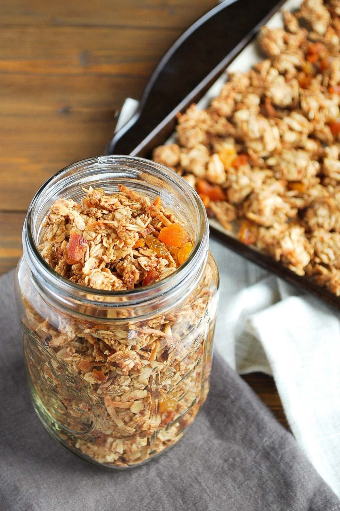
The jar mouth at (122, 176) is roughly 8 centimeters across.
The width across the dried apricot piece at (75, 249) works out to 1 centimeter.
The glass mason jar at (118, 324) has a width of 9 centimeters.
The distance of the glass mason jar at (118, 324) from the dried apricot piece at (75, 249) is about 4 centimeters.
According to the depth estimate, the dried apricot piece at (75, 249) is 38 centimeters from the camera.
